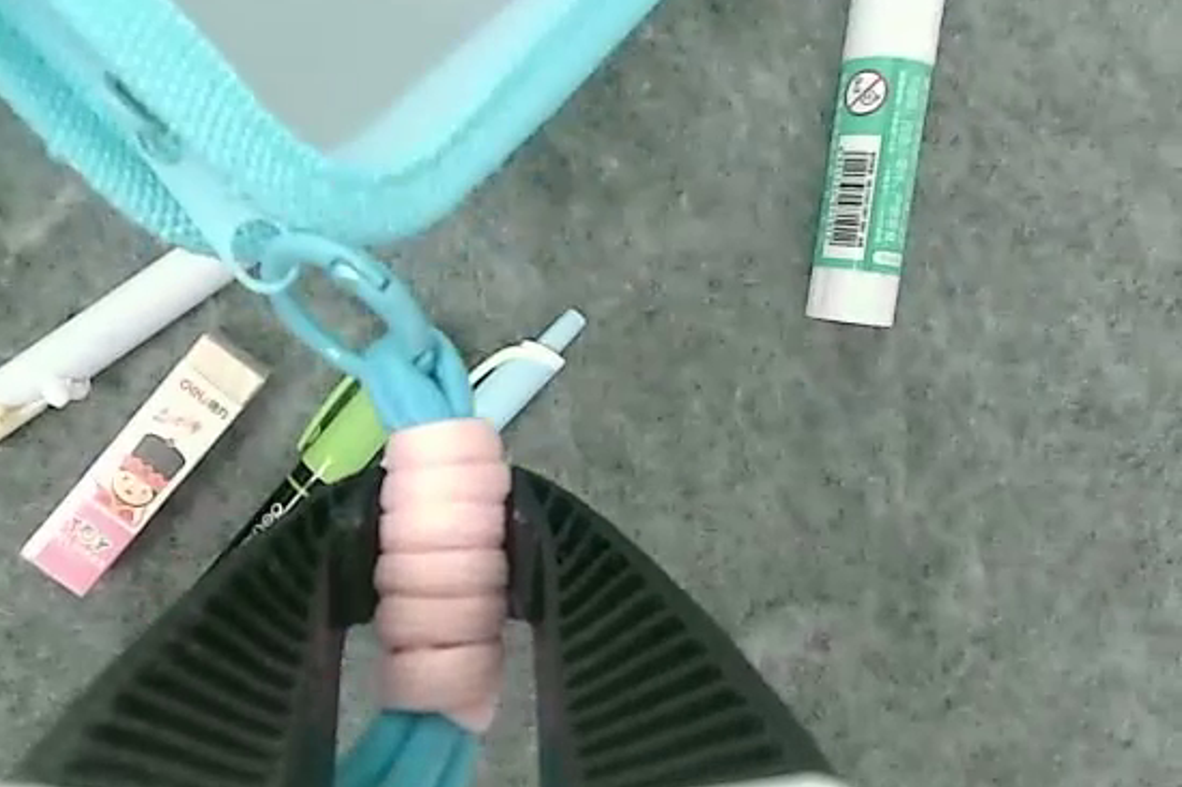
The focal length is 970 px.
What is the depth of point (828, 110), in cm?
23.3
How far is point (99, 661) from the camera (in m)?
0.21
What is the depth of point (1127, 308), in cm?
25.3
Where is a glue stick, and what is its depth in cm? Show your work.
Position in the image: (877, 140)
Edges: (832, 133), (921, 146)
Apparent size = √((921 − 832)² + (146 − 133)²) = 90 px
Real size ≈ 2.0 cm
Distance = focal length × real size ÷ apparent size = 970 × 2.0 ÷ 90 = 21.6 cm
